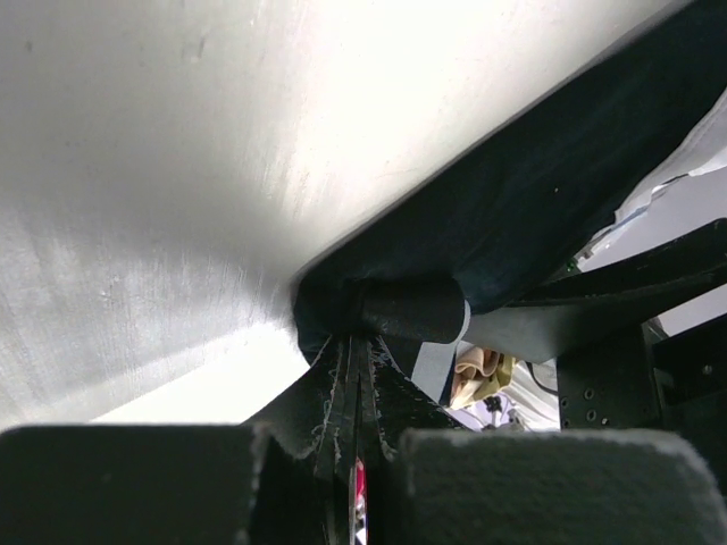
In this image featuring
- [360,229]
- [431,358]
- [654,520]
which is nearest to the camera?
[654,520]

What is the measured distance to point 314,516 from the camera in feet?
0.175

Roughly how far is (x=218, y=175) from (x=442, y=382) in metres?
0.120

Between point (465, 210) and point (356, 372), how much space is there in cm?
6.7

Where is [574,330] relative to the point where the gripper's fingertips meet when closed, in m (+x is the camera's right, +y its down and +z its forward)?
(0.093, 0.006, 0.066)

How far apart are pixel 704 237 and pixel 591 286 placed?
0.046 meters

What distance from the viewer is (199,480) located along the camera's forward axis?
31mm

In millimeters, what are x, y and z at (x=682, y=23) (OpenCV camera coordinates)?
(91, -71, 140)

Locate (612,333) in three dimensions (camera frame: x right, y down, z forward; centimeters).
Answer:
(10.9, 2.7, 21.5)

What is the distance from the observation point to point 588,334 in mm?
217

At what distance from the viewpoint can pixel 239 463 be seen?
32 mm

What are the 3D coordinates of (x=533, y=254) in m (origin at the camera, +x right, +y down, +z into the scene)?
(0.062, -0.006, 0.181)

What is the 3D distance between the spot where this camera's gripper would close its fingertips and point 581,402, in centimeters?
13.2

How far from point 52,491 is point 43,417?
0.088 meters

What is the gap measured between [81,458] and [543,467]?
3.0 cm

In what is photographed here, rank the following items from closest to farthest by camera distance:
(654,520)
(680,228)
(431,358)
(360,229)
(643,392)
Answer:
(654,520)
(360,229)
(431,358)
(643,392)
(680,228)

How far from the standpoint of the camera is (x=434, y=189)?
0.466ft

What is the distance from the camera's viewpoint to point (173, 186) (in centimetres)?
7.3

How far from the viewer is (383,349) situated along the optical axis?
0.121 metres

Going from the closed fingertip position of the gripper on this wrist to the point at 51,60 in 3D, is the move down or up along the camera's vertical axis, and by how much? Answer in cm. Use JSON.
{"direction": "up", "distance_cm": 4.0}

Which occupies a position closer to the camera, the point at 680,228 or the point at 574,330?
the point at 574,330

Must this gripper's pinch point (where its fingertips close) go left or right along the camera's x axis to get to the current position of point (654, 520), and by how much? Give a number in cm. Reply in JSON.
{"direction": "right", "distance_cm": 1.9}

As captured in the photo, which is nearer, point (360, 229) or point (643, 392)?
point (360, 229)

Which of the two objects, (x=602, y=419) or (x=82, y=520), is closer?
(x=82, y=520)

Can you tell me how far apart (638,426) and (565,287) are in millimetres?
64

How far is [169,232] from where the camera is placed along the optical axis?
82 millimetres

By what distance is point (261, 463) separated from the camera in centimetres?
3.4
